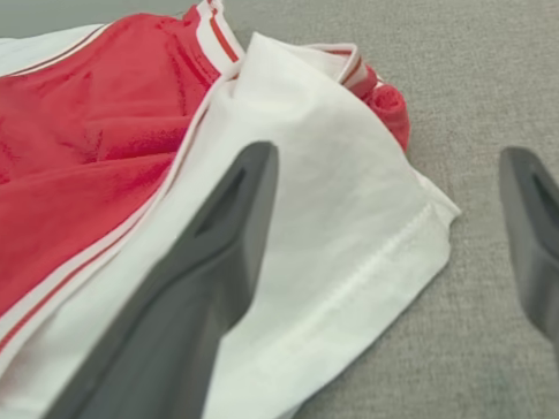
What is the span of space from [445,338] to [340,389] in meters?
0.031

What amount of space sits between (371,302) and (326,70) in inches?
2.82

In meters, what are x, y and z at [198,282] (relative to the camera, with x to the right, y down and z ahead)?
(-0.011, 0.010, 0.082)

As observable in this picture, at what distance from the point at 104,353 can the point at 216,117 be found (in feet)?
0.355

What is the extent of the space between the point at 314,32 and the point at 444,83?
0.095 meters

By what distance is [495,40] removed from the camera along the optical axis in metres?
0.250

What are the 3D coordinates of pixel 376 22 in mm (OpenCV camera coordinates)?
(51, -102, 294)

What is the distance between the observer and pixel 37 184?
183 mm

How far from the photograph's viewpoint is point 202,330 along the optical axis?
0.080 metres

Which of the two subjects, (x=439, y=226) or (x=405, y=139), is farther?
(x=405, y=139)

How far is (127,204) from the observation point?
185 millimetres

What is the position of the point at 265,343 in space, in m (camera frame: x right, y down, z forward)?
(-0.003, 0.035, 0.158)

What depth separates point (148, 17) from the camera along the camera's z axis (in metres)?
0.340

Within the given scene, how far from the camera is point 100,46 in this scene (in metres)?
0.336

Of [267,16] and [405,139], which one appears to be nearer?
[405,139]

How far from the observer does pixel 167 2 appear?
0.696 metres

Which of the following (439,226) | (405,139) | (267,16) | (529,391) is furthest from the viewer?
(267,16)

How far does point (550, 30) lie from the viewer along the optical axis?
244mm

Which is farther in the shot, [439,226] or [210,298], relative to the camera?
[439,226]

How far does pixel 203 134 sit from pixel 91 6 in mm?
626

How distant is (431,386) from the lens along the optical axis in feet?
0.493

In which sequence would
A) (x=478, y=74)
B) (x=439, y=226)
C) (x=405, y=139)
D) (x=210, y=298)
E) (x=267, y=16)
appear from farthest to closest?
(x=267, y=16) > (x=478, y=74) > (x=405, y=139) > (x=439, y=226) > (x=210, y=298)

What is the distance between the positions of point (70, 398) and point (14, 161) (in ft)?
0.709
